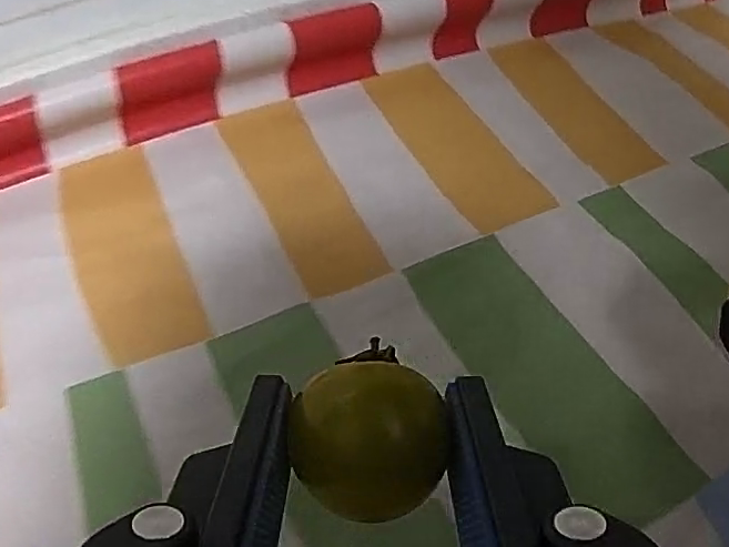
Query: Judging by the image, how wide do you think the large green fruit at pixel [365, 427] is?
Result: 2.8 cm
